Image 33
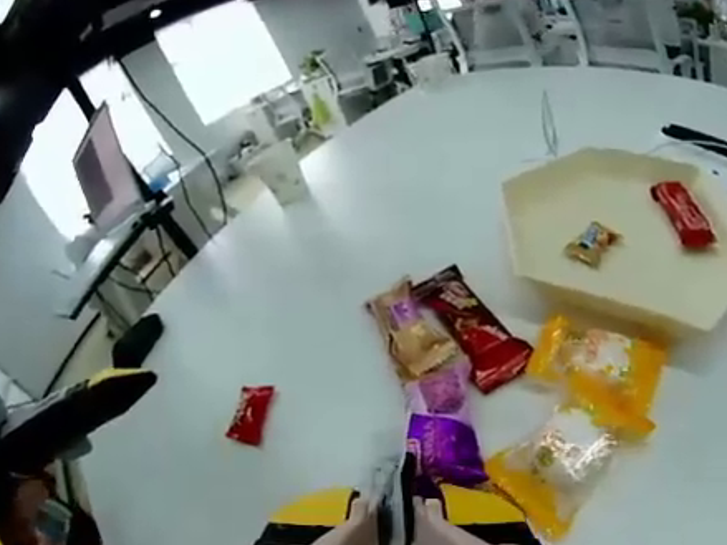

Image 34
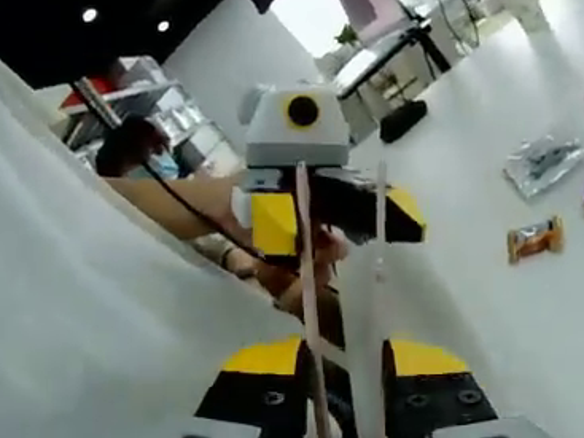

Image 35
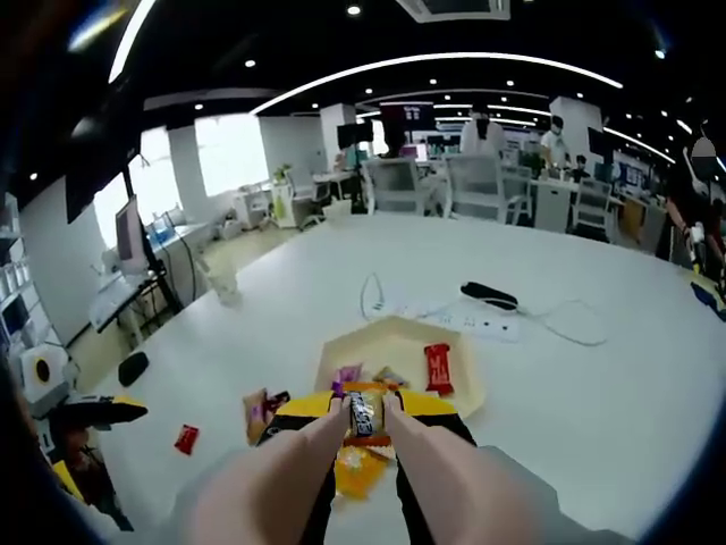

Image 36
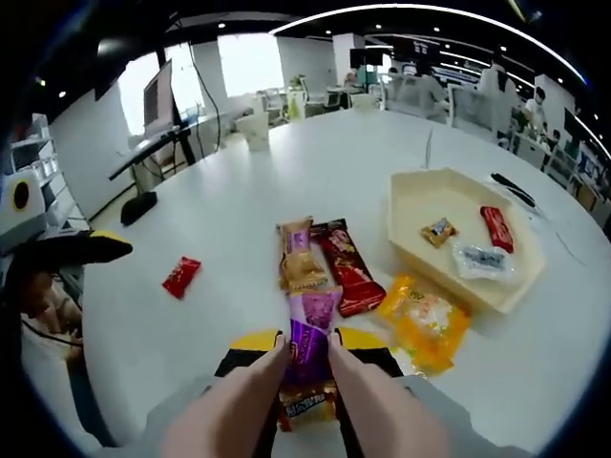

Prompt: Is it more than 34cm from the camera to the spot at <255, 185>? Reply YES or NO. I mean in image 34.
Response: NO

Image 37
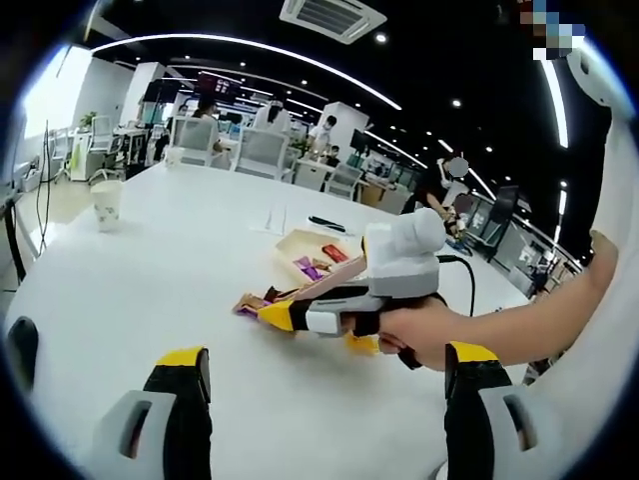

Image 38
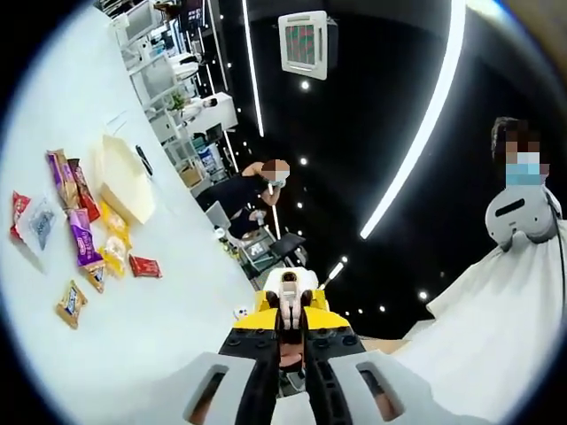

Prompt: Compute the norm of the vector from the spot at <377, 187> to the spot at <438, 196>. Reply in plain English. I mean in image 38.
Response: Just about 97.0cm.

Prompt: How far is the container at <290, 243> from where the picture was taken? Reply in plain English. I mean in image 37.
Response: It's 43.2cm away.

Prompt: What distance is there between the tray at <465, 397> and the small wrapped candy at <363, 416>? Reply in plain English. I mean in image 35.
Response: About 19.4cm.

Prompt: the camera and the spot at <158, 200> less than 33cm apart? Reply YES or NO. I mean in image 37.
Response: NO

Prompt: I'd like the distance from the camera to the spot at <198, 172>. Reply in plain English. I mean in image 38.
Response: Approximately 366.7cm.

